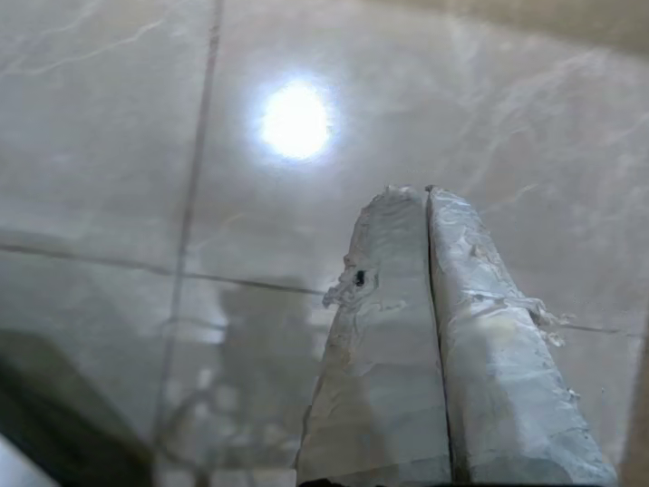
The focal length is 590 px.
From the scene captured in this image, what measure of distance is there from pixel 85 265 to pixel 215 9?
0.912ft

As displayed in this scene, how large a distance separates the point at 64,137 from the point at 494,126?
1.413 ft

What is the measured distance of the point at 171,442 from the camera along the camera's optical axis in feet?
1.990

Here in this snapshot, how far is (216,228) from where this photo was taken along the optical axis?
59.4 centimetres

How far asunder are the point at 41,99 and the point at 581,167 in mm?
557

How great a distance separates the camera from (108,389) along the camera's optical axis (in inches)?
23.55

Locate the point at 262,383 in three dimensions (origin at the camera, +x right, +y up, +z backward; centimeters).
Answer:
(-6.2, -14.3, -61.1)

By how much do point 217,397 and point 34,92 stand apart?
342 millimetres

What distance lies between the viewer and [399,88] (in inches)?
23.75

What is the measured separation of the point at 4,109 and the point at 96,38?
0.107m

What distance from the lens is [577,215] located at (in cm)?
63.3

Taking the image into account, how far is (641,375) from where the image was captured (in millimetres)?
640

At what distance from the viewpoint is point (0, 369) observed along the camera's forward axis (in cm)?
51.9

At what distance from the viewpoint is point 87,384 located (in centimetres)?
59.7

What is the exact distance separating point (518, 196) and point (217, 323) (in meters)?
0.344

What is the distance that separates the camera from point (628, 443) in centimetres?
64.6

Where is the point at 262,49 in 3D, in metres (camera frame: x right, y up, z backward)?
(-0.060, 0.192, -0.586)

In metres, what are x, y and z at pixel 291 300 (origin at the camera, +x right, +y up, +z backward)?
(-0.032, -0.058, -0.606)
